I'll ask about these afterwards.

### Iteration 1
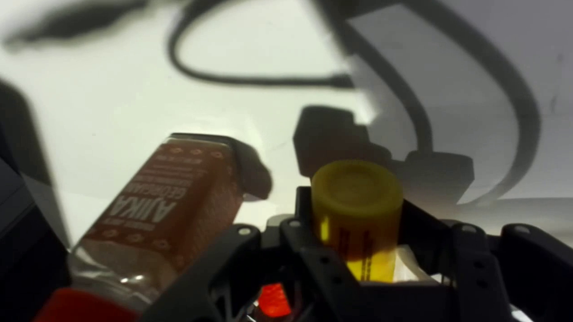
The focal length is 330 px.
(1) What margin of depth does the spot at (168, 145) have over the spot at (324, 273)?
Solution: 0.087 meters

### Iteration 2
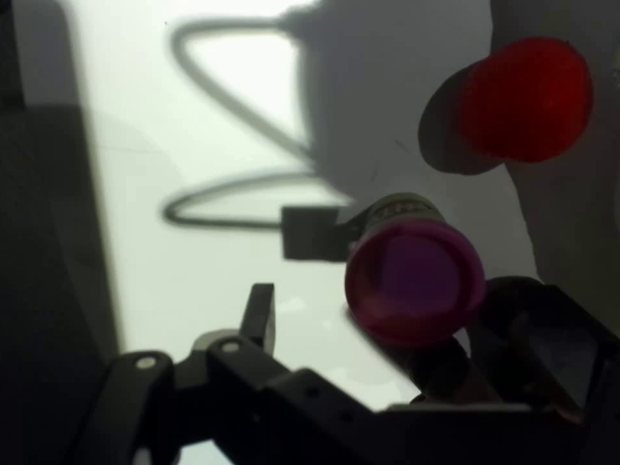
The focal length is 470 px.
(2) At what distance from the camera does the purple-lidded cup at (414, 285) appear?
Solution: 0.170 meters
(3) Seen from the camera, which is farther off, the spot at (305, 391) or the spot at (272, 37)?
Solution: The spot at (272, 37)
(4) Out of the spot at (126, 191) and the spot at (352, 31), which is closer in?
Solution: The spot at (352, 31)

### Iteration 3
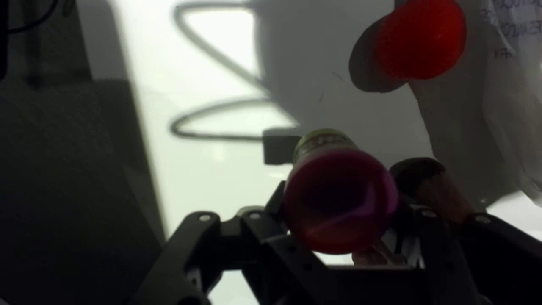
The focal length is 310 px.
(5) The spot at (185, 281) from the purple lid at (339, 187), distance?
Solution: 0.073 meters
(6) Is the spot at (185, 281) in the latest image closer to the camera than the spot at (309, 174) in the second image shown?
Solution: Yes
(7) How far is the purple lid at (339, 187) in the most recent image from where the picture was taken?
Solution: 0.133 meters
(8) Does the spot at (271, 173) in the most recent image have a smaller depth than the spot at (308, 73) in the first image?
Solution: No
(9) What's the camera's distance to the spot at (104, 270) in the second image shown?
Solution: 0.251 meters
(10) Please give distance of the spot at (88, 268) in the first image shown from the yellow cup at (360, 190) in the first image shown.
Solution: 0.112 meters
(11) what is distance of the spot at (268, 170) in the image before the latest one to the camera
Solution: 0.219 meters
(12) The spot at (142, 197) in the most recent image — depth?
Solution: 0.266 meters
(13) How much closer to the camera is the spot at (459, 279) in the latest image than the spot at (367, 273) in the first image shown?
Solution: 0.062 meters
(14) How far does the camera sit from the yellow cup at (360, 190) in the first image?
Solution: 0.142 meters
